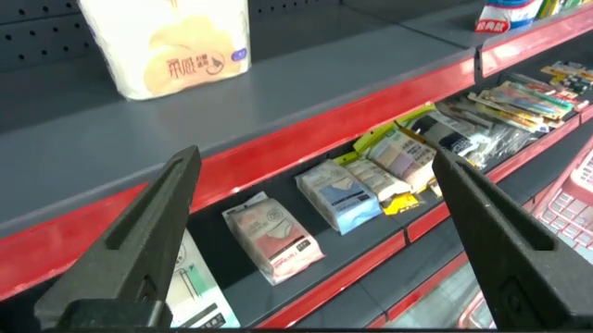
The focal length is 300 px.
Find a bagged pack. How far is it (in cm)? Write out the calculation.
Location: (173, 42)
Opposite edges: (102, 49), (248, 49)
Size in pixels = 248 − 102 = 146 px
True size ≈ 15.6 cm
Distance = focal length × true size ÷ size in pixels = 300 × 15.6 ÷ 146 = 32.1 cm
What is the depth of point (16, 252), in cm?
23.0
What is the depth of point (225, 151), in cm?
28.5
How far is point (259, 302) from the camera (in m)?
0.595
